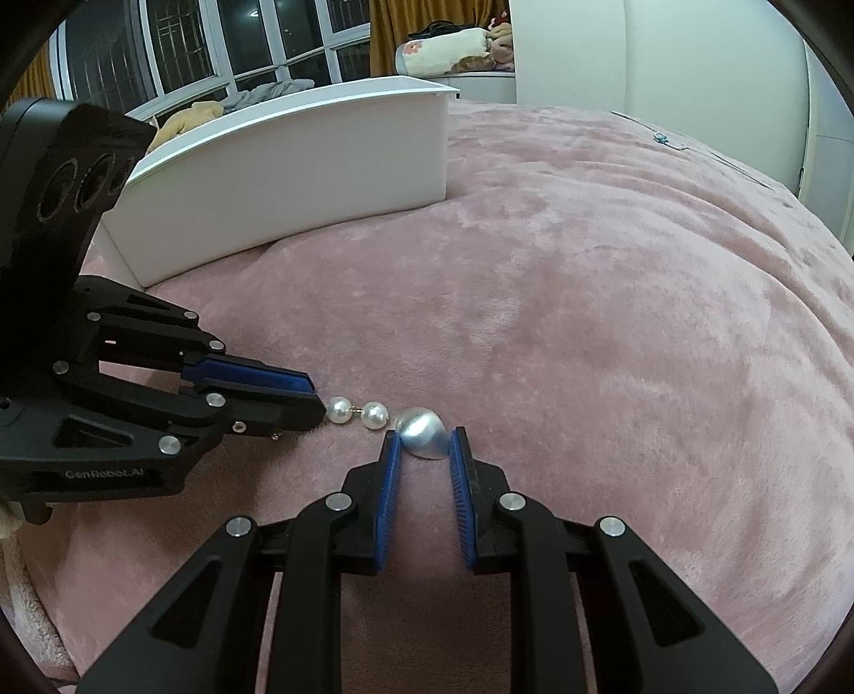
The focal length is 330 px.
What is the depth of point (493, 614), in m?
0.078
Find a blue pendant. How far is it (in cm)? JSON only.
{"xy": [662, 138], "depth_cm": 28.7}
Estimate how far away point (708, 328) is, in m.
0.124
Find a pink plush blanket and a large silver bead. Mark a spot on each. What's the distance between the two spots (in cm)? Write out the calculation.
Pink plush blanket: pixel (587, 321), depth ≈ 14.1 cm
Large silver bead: pixel (423, 431), depth ≈ 11.9 cm
Difference across the image ≈ 8.9 cm
Depth difference = 14.1 - 11.9 = 2.2 cm
Straight-line distance = sqrt(difference across the image^2 + depth difference^2) = sqrt(8.9^2 + 2.2^2) = 9.2 cm
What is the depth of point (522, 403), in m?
0.123
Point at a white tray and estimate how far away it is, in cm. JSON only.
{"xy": [299, 176], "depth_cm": 19.0}
